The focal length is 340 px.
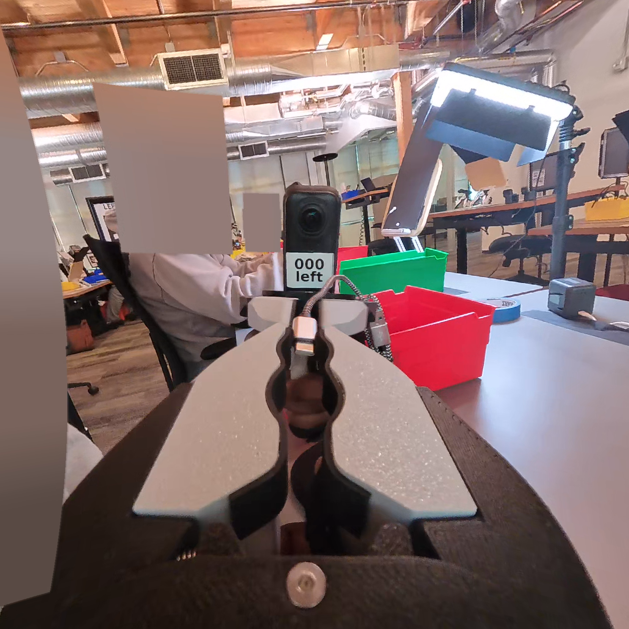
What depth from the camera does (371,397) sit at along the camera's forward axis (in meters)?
0.09

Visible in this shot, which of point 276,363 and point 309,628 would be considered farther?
point 276,363

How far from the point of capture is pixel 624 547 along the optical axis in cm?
22.4

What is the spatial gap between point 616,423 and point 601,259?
4.25m

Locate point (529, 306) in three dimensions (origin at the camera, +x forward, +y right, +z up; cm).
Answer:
(74.7, 45.5, 1.0)

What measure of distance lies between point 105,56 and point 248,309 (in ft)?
18.49

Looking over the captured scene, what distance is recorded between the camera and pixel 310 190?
26.6cm

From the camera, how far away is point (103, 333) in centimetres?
461.1

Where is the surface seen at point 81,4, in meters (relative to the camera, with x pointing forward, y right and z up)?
(3.326, -2.100, 2.734)

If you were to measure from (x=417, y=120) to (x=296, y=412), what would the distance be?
1.37 m

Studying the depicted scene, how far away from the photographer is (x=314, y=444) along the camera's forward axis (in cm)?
37.2

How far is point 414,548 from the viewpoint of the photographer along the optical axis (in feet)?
0.19

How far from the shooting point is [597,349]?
1.678 feet

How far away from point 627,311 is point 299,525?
2.317ft

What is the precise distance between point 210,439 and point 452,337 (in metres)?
0.41

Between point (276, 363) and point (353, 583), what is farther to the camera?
point (276, 363)

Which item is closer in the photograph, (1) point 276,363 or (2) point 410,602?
(2) point 410,602

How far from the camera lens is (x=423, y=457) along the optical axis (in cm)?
7.2

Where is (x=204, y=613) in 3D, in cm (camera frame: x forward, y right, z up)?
(4.2, -1.5, -4.1)

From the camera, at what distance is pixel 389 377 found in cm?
9.8

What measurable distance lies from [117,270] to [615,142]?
326.3 cm
